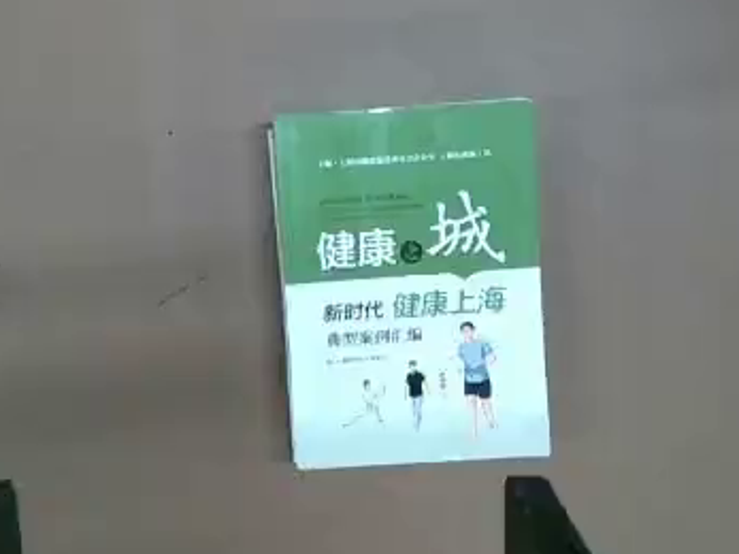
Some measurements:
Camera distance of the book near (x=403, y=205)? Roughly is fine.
22 inches
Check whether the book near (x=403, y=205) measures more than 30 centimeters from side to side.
no
